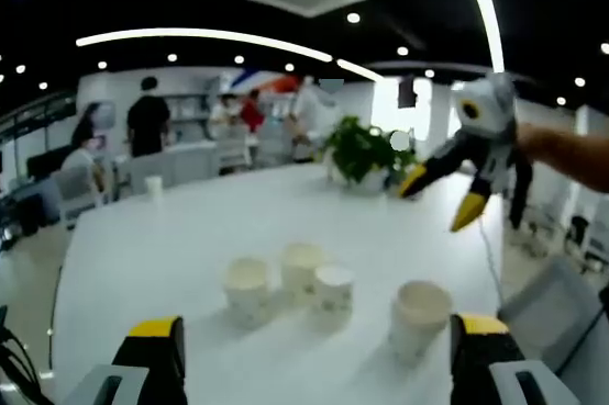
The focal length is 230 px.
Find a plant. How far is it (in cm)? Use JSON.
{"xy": [361, 149], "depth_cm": 81.2}
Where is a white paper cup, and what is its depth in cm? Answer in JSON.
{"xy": [246, 287], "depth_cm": 26.6}
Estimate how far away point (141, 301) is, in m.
0.309
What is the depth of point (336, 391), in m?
0.214
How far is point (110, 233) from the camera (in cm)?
51.1
